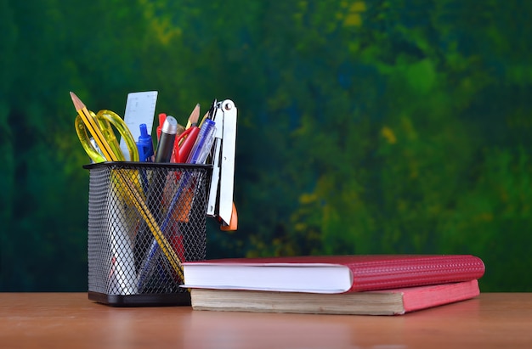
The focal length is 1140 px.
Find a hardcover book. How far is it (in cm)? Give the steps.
Location: (333, 273)
Edges: (185, 275), (483, 267)
Size in pixels = sqrt((483 - 185)^2 + (275 - 267)^2) = 298 px
True size: about 19.3 cm
Depth = focal length * true size / size in pixels = 1140 * 19.3 / 298 = 73.8 cm
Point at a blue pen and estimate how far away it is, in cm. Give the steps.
Location: (186, 178)
Edges: (138, 287), (212, 121)
Size in pixels = sqrt((212 - 138)^2 + (287 - 121)^2) = 182 px
True size: about 13.3 cm
Depth = focal length * true size / size in pixels = 1140 * 13.3 / 182 = 83.3 cm
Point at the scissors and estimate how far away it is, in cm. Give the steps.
Location: (108, 135)
Edges: (76, 119), (138, 153)
Size in pixels = sqrt((138 - 76)^2 + (153 - 119)^2) = 71 px
True size: about 5.1 cm
Depth = focal length * true size / size in pixels = 1140 * 5.1 / 71 = 81.9 cm
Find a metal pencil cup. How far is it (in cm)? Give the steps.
Location: (144, 230)
Edges: (124, 305), (161, 164)
Size in pixels = sqrt((161 - 124)^2 + (305 - 164)^2) = 146 px
True size: about 10.3 cm
Depth = focal length * true size / size in pixels = 1140 * 10.3 / 146 = 80.4 cm
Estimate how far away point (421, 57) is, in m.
1.04
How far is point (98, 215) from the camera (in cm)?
82.6
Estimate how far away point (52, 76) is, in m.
1.03
